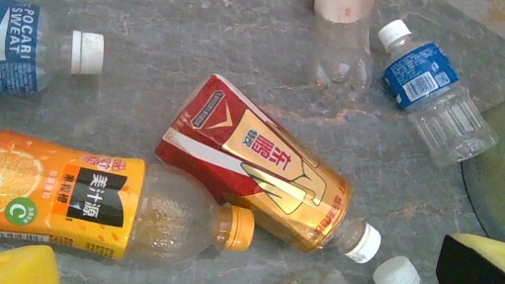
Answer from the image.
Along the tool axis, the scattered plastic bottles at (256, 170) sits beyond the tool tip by 149mm.
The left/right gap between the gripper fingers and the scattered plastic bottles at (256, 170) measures 7mm to the right.
